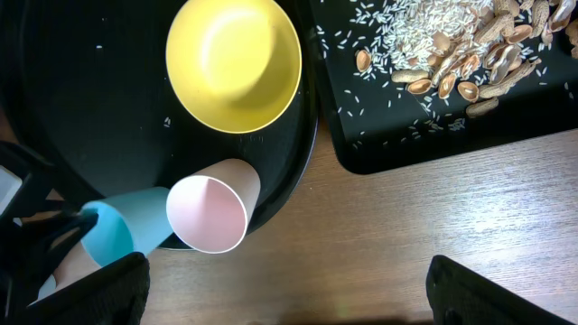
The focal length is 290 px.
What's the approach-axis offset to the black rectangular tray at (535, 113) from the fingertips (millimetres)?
186 millimetres.

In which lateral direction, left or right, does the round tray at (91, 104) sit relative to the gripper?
Left.

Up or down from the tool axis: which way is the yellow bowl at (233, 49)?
Up.

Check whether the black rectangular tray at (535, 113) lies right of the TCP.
Yes.

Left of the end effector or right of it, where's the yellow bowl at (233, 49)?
Left.

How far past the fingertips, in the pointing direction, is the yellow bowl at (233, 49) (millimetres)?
233 millimetres.

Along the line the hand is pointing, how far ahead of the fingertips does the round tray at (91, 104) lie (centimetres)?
26.1 centimetres.

